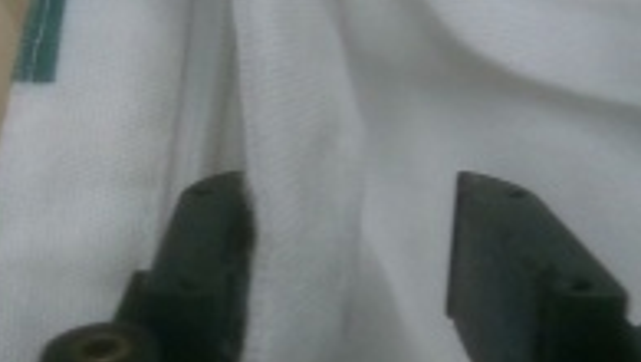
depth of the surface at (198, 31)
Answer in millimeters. 144 millimeters
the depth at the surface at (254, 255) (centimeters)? 9.5 centimeters
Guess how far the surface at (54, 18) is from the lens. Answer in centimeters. 12.8 centimeters
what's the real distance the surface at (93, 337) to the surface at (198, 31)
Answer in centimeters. 8.7 centimeters
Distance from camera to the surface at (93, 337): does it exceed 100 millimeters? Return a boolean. false
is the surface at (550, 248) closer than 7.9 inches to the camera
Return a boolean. true
